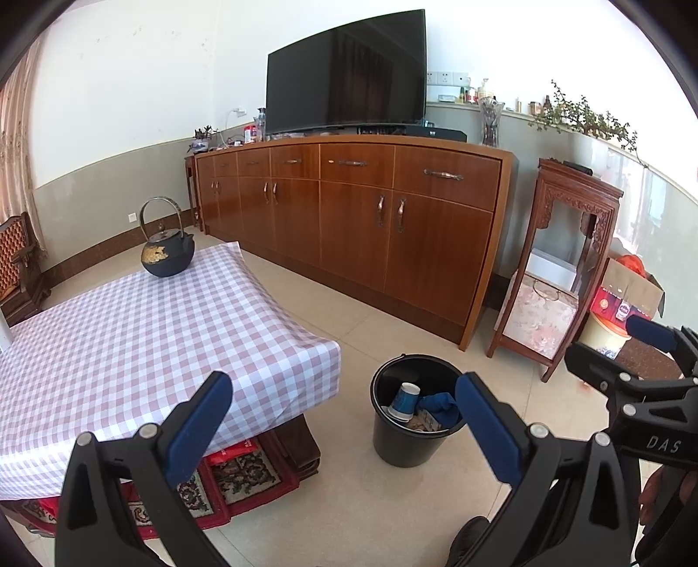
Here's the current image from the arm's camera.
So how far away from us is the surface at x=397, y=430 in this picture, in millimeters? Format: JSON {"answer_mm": 468}
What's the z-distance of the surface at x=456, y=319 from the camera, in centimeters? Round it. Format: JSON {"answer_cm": 97}
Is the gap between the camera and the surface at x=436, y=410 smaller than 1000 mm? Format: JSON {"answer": true}
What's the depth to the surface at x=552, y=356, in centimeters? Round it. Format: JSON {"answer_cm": 77}
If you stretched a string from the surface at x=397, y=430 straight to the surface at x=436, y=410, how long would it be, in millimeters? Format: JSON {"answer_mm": 171}
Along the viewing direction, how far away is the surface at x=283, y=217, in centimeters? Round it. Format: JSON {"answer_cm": 140}
